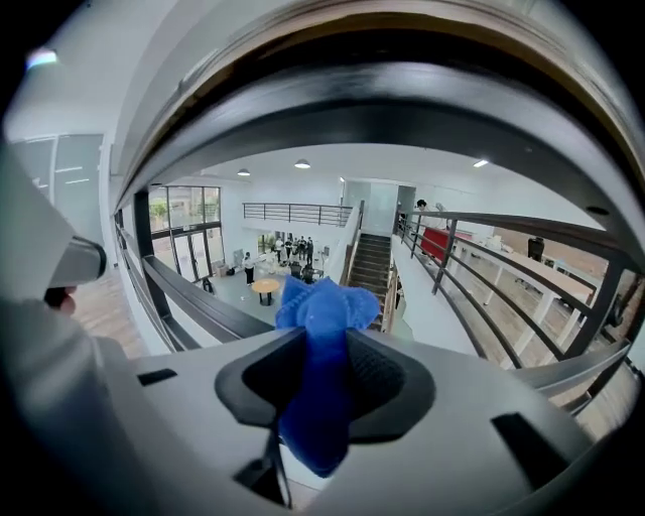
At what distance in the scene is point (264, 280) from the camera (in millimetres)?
5299

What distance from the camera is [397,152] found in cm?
434.2

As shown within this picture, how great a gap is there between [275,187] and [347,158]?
367.3 centimetres

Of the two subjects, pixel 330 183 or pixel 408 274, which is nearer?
pixel 408 274

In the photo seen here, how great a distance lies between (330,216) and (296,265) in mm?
2525

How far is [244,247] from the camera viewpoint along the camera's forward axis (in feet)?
26.150

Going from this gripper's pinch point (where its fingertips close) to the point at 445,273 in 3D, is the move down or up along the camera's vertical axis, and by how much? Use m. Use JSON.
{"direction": "down", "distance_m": 0.148}

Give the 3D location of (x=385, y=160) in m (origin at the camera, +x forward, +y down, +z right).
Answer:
(4.616, -3.265, 2.084)

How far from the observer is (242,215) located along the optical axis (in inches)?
293.99

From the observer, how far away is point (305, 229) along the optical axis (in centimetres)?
646.7

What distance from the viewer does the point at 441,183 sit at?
13.620 ft

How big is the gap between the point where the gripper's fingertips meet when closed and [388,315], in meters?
3.820

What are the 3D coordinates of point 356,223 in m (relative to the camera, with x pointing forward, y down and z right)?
(4.942, -1.015, 1.008)

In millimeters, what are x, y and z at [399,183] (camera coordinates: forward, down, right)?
(5894, -3054, 3220)

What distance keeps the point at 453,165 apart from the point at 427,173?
0.961 m

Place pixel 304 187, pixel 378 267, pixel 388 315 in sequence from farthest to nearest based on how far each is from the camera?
pixel 304 187 → pixel 378 267 → pixel 388 315

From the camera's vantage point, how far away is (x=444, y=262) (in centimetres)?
129.5

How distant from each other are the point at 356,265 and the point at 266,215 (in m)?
5.106

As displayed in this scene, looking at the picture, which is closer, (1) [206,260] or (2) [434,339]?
(2) [434,339]

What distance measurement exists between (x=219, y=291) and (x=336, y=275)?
529.3 cm

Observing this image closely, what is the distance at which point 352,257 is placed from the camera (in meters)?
4.825

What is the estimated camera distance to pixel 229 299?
5.119 metres

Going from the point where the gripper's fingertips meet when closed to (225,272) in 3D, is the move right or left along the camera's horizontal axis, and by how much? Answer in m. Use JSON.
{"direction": "left", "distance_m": 5.109}

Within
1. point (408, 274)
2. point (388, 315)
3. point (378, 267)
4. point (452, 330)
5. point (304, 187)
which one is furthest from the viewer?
point (304, 187)

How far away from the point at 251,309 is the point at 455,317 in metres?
5.508

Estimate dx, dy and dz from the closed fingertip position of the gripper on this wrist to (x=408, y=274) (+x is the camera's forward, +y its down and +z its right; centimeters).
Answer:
(227.9, 31.3, 142.3)

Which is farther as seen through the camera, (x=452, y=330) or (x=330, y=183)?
(x=330, y=183)
